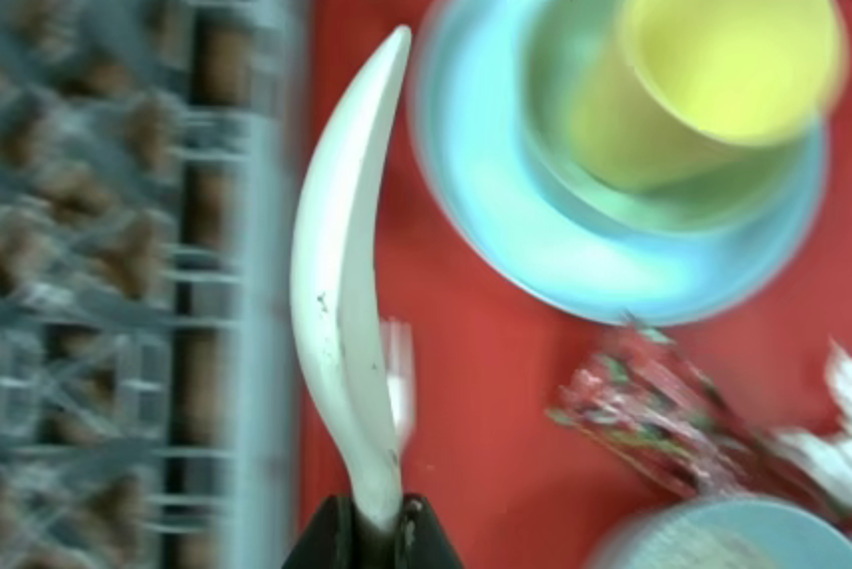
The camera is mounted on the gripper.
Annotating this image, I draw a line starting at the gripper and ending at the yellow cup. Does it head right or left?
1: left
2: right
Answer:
2: right
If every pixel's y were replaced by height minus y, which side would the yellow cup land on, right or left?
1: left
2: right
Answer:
2: right
